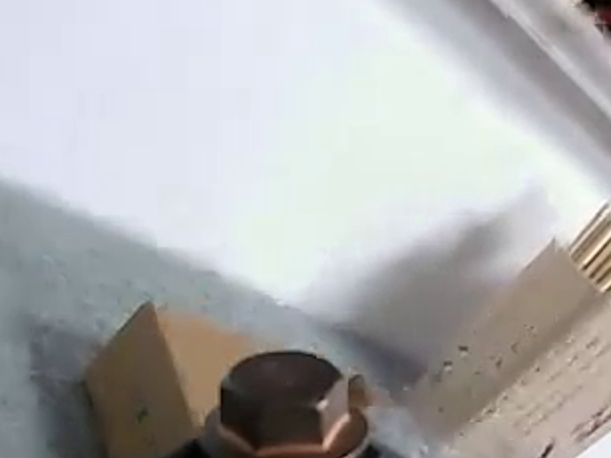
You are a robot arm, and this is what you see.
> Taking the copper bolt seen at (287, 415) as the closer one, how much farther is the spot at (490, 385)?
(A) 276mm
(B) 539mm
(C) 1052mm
B
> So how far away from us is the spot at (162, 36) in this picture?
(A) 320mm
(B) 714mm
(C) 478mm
C
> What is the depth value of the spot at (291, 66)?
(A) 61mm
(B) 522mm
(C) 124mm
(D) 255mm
B
